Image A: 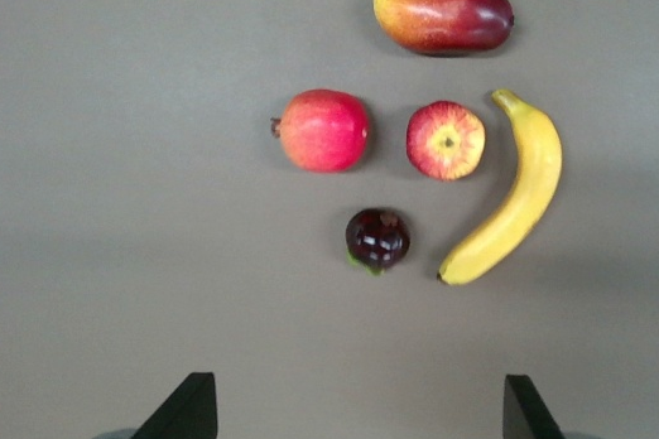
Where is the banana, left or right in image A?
Right.
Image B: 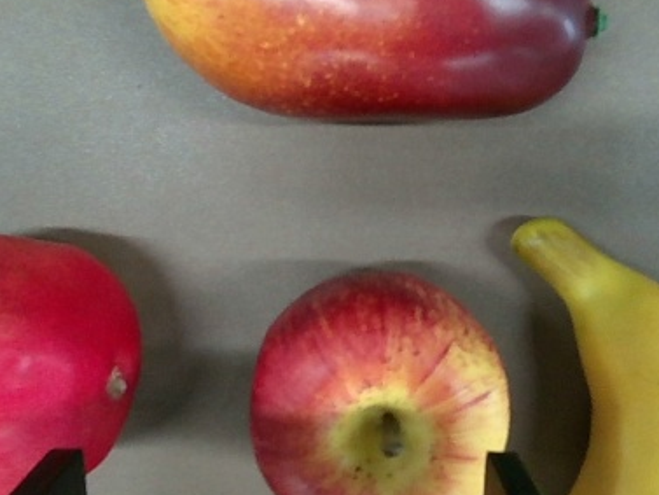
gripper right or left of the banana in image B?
Left.
